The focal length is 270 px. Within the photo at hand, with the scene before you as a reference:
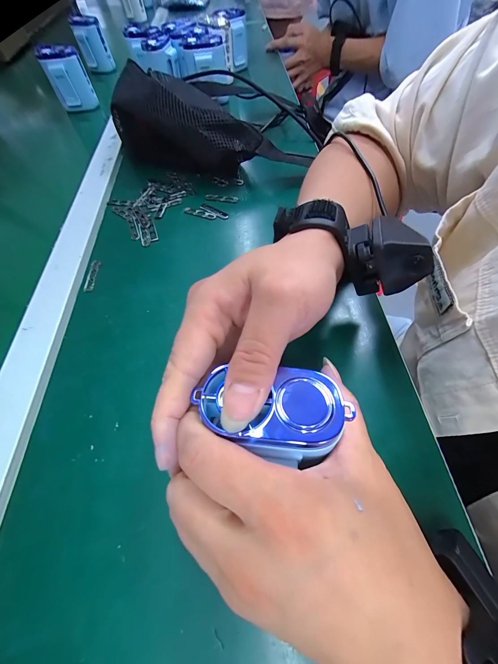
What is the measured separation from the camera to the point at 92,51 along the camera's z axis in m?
0.61

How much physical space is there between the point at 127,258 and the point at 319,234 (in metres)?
0.23

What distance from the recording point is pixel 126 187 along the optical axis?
14.69 inches

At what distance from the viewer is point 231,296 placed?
128 millimetres

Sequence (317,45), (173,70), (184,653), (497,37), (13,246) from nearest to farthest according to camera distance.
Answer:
(184,653), (497,37), (173,70), (317,45), (13,246)

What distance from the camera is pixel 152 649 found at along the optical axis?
14.4cm

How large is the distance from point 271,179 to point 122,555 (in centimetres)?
40.4

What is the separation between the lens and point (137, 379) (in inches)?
8.97

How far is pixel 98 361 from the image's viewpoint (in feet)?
0.77

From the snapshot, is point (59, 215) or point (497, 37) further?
point (59, 215)

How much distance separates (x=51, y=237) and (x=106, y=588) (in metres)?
0.90

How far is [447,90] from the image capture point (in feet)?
0.64

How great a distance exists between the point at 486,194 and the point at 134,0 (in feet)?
4.10

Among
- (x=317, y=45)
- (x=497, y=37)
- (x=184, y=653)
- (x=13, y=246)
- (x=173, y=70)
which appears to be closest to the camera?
(x=184, y=653)

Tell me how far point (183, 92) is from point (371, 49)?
1.739 feet

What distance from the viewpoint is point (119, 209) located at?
1.137 feet

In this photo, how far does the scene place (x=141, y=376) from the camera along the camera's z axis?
0.751ft

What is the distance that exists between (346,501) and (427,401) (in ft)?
0.43

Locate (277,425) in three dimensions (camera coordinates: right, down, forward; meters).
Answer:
(0.013, 0.041, 0.118)

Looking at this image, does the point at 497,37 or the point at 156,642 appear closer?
the point at 156,642

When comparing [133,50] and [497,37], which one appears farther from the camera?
[133,50]

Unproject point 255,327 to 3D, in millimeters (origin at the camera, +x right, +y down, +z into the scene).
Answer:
(3, -2, 117)

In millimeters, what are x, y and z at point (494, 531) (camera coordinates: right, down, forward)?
(148, 120, 162)
